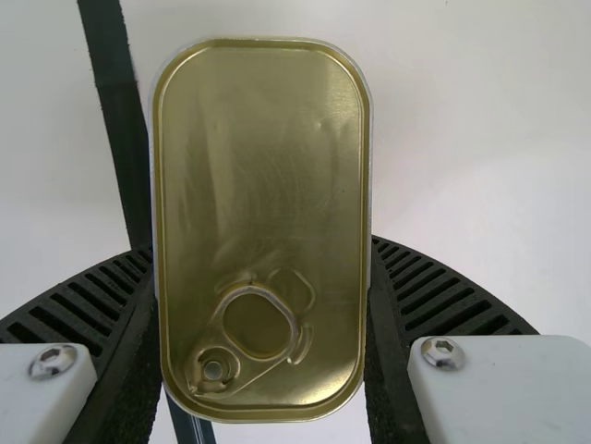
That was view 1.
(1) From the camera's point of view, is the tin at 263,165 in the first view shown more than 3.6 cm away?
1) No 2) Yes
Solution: 2)
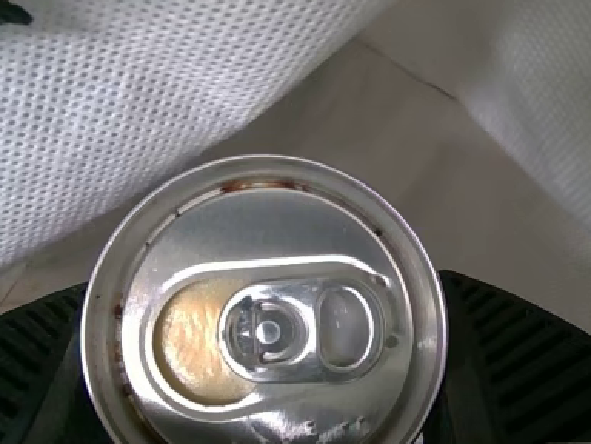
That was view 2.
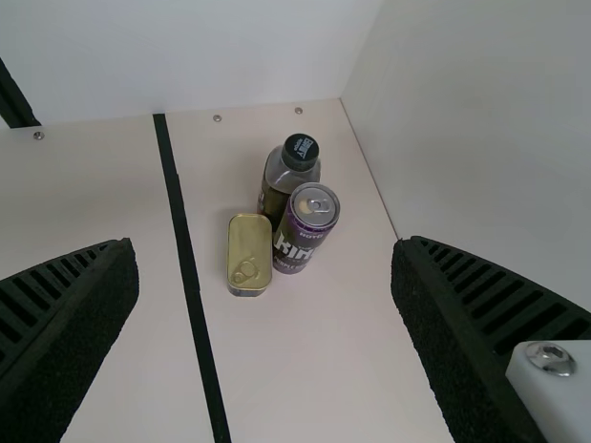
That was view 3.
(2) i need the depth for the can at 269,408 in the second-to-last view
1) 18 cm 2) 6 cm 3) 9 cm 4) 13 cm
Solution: 3)
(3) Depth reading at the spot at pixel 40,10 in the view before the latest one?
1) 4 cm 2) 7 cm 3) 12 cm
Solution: 2)
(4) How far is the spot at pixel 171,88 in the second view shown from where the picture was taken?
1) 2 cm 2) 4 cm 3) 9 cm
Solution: 3)
